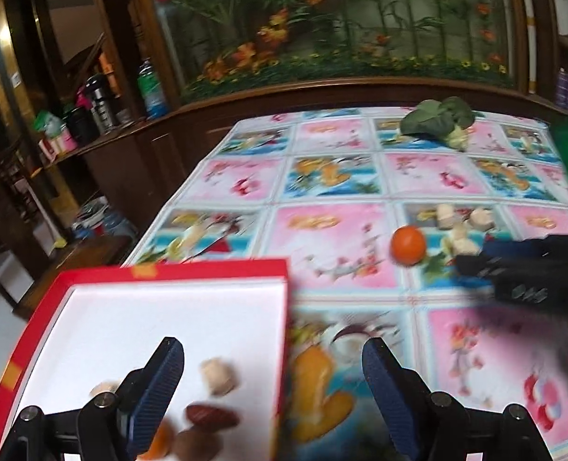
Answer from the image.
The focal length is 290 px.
1. I want to know how far the point at <386, 226> is from the camera. Use centimeters. No need to be exact.
29 cm
2. how far away is the point at <419, 145> from the camera in this shot
Use centimeters. No need to be exact.
45 cm
3. From this vantage point, how far off is the point at <169, 416>? Use centimeters. No need to be exact.
15 cm
4. At what distance from the camera does the point at <476, 76> appear? Use centimeters. No need to be exact.
104 cm
5. I want to know how far the point at <153, 223> is from the camera. Use centimeters. No need to be exact.
35 cm
6. Please estimate how far the point at <153, 223> lies from the point at <169, 416>. Use centimeters. No need to be exact.
26 cm
7. Depth of the point at <282, 38> from the viewer? Use centimeters. No need to be exact.
112 cm
